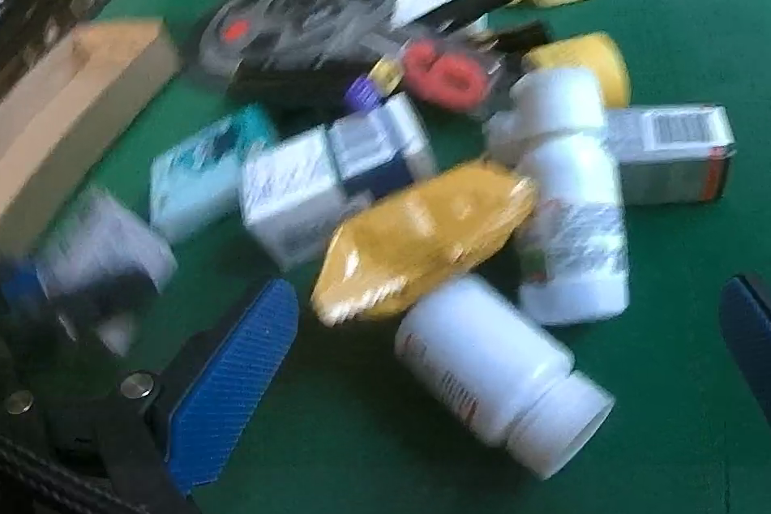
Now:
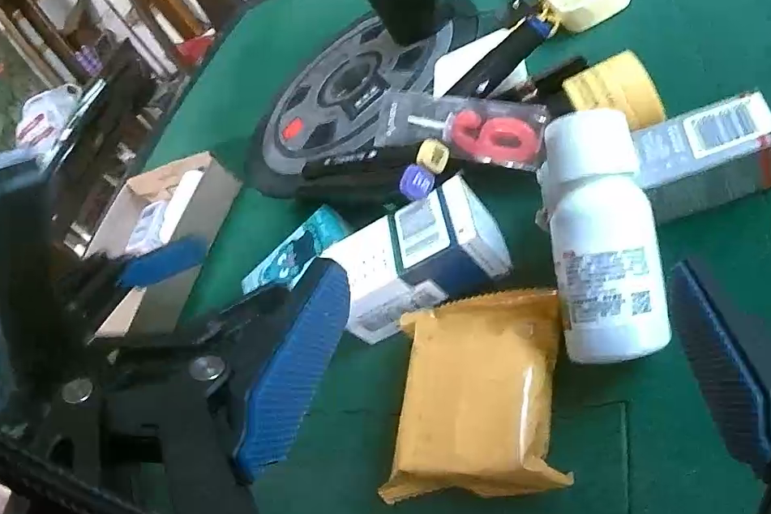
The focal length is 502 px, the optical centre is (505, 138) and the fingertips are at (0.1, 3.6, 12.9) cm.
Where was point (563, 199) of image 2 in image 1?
[539, 147]
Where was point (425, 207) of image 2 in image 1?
[368, 119]
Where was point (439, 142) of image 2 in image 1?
[394, 63]
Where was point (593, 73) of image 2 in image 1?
[561, 44]
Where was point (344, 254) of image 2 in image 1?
[272, 162]
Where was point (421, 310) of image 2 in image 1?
[343, 227]
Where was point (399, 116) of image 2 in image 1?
[354, 35]
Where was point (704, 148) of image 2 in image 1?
[657, 142]
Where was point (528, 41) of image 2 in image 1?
out of view
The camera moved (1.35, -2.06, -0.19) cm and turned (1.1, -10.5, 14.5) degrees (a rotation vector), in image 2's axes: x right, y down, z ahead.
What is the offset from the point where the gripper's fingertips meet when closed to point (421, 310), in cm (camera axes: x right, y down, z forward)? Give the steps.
Same point in image 1: (343, 227)
Lens distortion: small
Corrected for the turn = (343, 227) rotated by (-1.1, 10.5, -14.5) degrees = (466, 259)
Parallax in y = 259 - 310 = -51 px
Pixels from centre = 259 - 138 = 121 px
Depth = (focal length · move down - pixels from centre · move ahead) / parallax = (502 · (-2.06) - 121 · (-0.19)) / (-51) = (-1034.12 - (-22.99)) / (-51) = -1011.13 / (-51) = 19.8 cm
Right of the camera ≈ -3.5 cm
Down from the camera ≈ 7.1 cm
From the fingertips = (right, down, depth) - fingertips = (-3.5, 7.1, 19.8) - (0.1, 3.6, 12.9) = (-3.6, 3.5, 6.9) cm
Between the fingers? no
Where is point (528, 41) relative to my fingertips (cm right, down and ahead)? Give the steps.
Same point in image 1: out of view, so can't triangulate
Depth ≈ 24.7 cm
Right of the camera = (x - centre x) · depth / focal length = (528 - 505) · 24.7 / 502 = 1.1 cm
Down from the camera = (y - centre y) · depth / focal length = (41 - 138) · 24.7 / 502 = -4.8 cm
From the fingertips = (right, down, depth) - fingertips = (1.1, -4.8, 24.7) - (0.1, 3.6, 12.9) = (1.0, -8.4, 11.8) cm
Between the fingers? no
